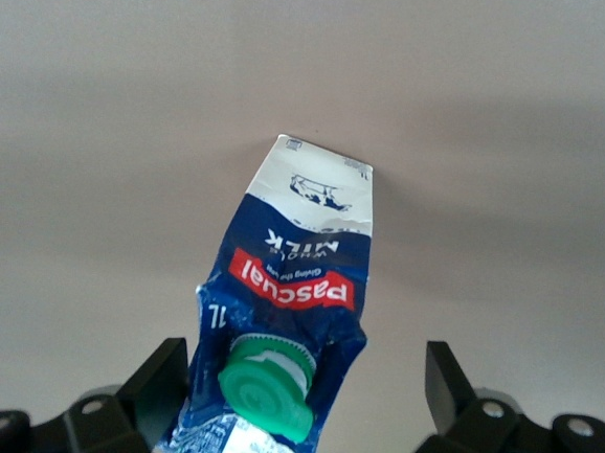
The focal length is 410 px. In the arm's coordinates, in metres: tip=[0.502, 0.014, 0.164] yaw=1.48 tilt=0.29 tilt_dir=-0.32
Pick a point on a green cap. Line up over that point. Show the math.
Green cap: pixel (267, 391)
Spot straight below the gripper: (310, 350)
Offset right in the picture ≈ -0.010 m
Offset up in the picture ≈ 0.012 m (as if seen from straight overhead; perspective puts the point's pixel below the landing spot)
Picture right, in the arm's axes = (cos(yaw), sin(yaw)) = (cos(1.48), sin(1.48)) = (0.091, 0.996)
Picture up, in the arm's axes = (-sin(yaw), cos(yaw)) = (-0.996, 0.091)
Move = offset right · picture right + offset up · picture up = -0.010 · (0.091, 0.996) + 0.012 · (-0.996, 0.091) = (-0.013, -0.009) m
Goal = tip + move = (0.502, 0.014) + (-0.013, -0.009) = (0.489, 0.005) m
Distance to move = √((-0.013)² + (-0.009)²) = 0.016 m
Lined up already (within 0.02 m)? 0.016 < 0.02, so yes
